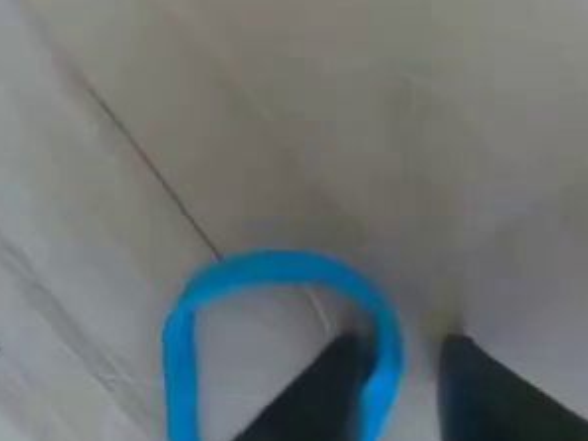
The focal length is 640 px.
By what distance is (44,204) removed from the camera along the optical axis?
9.5 centimetres

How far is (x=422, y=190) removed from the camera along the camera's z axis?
0.089 m

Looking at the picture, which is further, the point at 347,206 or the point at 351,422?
the point at 347,206

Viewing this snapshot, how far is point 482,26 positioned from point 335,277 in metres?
0.040

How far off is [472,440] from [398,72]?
48 millimetres

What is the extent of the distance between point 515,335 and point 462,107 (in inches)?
1.44

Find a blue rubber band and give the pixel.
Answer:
[222,303]

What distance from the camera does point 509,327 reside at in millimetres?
96

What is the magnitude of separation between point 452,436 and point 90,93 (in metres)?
0.067

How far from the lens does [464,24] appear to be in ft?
0.266

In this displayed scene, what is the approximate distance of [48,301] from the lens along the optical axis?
0.101 metres

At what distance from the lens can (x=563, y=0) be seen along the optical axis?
7.9 centimetres

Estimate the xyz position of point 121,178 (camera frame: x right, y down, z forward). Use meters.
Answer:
(-0.024, -0.006, 0.092)

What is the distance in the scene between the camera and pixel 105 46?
86mm

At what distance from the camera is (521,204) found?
8.9 centimetres

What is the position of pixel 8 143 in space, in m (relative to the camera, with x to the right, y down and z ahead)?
(-0.039, -0.011, 0.092)
